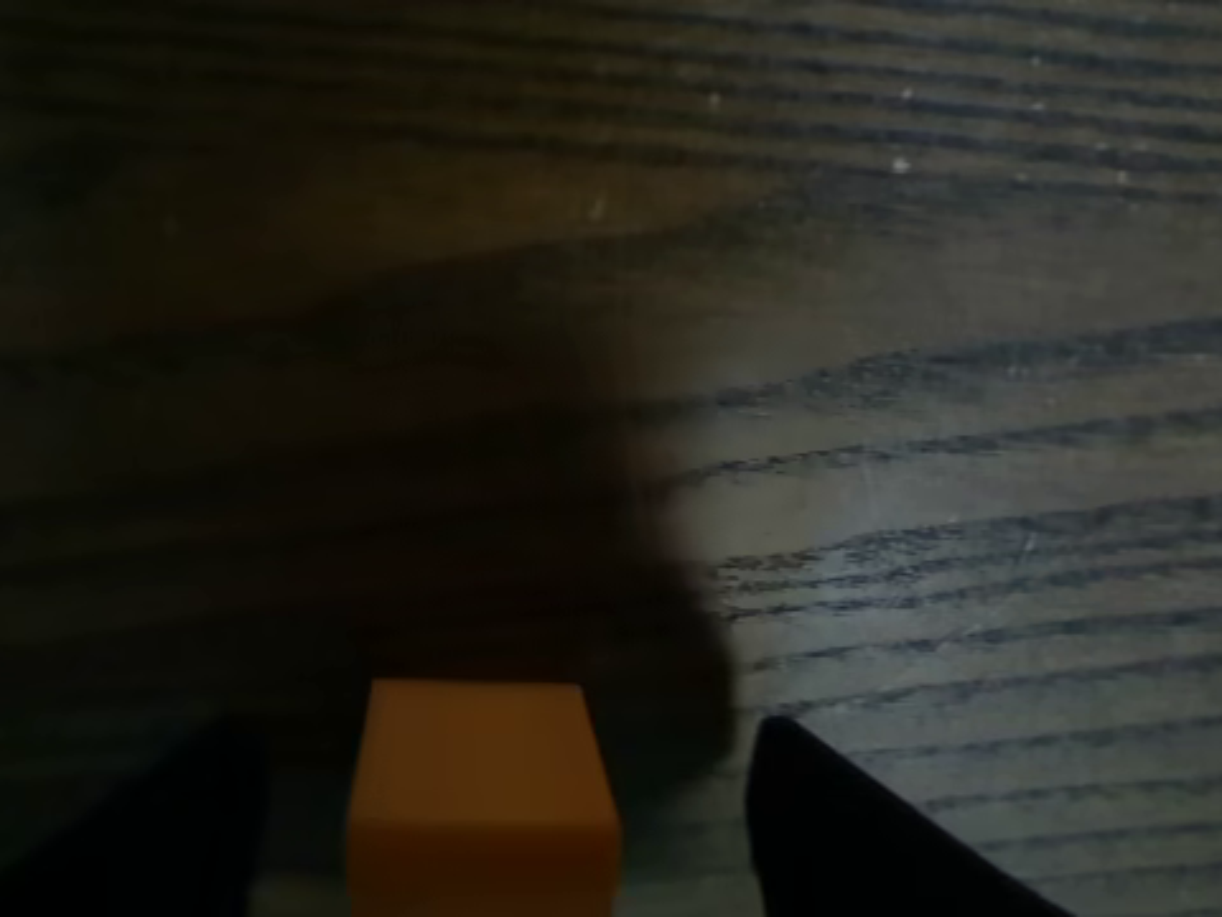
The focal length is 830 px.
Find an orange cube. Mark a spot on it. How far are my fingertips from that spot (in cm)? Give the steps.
Where the fingertips would meet: at (498, 766), depth ~ 9.6 cm
Orange cube: at (482, 811), depth ~ 7.7 cm
Ahead = object depth - fingertip depth = 7.7 - 9.6 = -1.9 cm
Right of the fingertips ~ -0.2 cm
Down from the fingertips ~ -0.3 cm
Distance = sqrt(ahead**2 + right**2 + down**2) = sqrt((-1.9)**2 + (-0.2)**2 + (-0.3)**2) = 1.9 cm
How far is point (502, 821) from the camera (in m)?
0.076
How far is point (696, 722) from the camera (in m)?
0.103
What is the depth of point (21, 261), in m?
0.087
